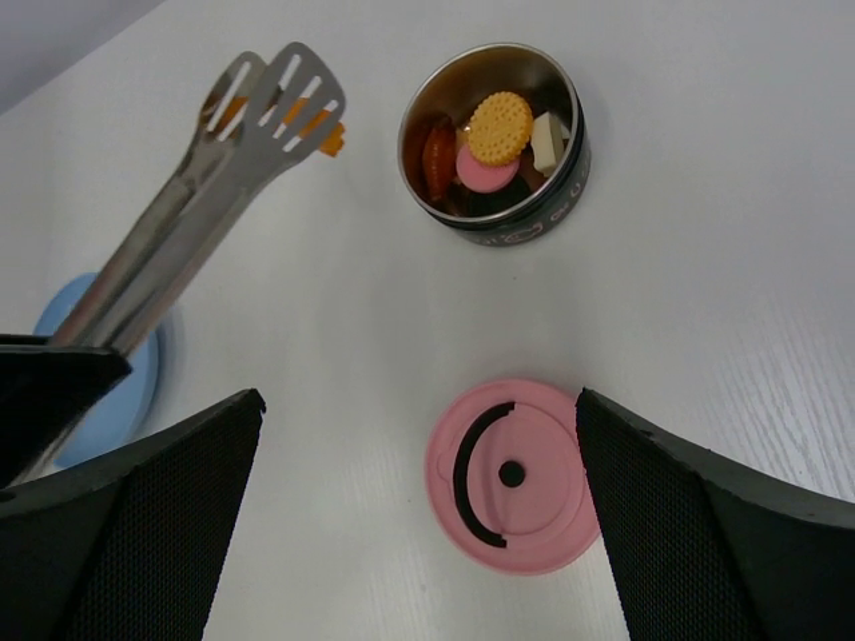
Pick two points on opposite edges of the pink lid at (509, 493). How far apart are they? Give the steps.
Actual size ≈ 11.9 cm
Endpoints: (489, 384), (525, 573)
Size in the image = √((525 − 489)² + (573 − 384)²) = 192 px
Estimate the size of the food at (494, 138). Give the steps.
Actual size ≈ 4.8 cm
Endpoints: (482, 163), (516, 95)
Size in the image = √((516 − 482)² + (163 − 95)²) = 76 px
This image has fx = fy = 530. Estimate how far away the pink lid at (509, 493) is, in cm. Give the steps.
Distance from the camera = focal length × actual size / size in the image = 530 × 11.9 / 192 = 32.8 cm
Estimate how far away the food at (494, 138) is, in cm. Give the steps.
Distance from the camera = focal length × actual size / size in the image = 530 × 4.8 / 76 = 33.5 cm
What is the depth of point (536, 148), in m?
0.34
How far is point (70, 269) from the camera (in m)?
0.59
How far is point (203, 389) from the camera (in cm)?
47.7
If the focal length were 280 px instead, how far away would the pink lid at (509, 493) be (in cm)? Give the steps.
Distance from the camera = focal length × actual size / size in the image = 280 × 11.9 / 192 = 17.4 cm
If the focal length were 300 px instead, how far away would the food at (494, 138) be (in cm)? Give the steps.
Distance from the camera = focal length × actual size / size in the image = 300 × 4.8 / 76 = 18.9 cm
